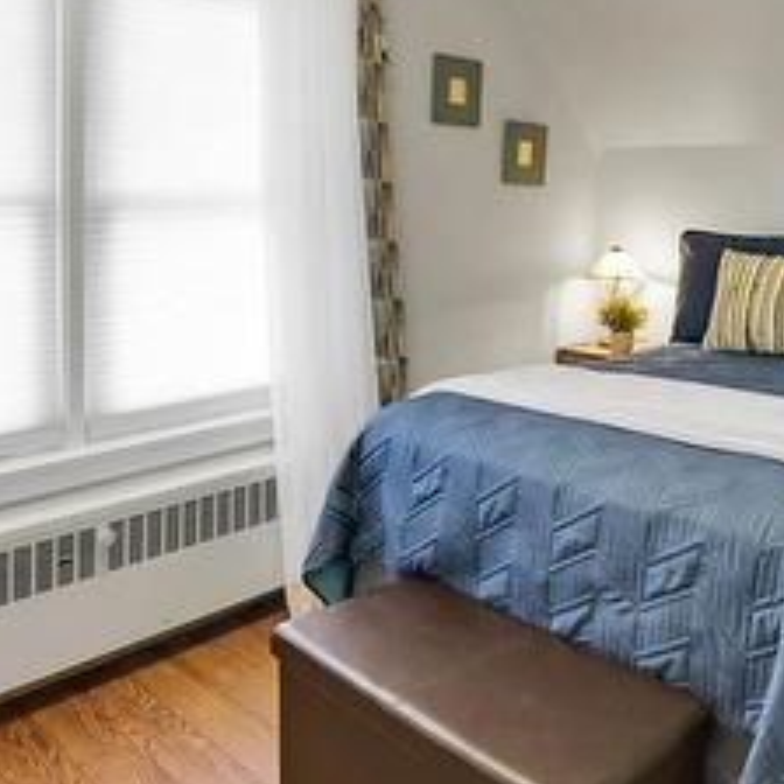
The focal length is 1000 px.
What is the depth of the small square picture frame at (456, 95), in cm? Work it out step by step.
Opposite edges: (456, 55), (456, 127)
True size ≈ 24.7 cm
Size in the image = 127 - 55 = 72 px
Distance = focal length * true size / size in the image = 1000 * 24.7 / 72 = 343.1 cm
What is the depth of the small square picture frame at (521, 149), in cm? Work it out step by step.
Opposite edges: (524, 121), (524, 187)
True size ≈ 24.8 cm
Size in the image = 187 - 121 = 66 px
Distance = focal length * true size / size in the image = 1000 * 24.8 / 66 = 375.8 cm
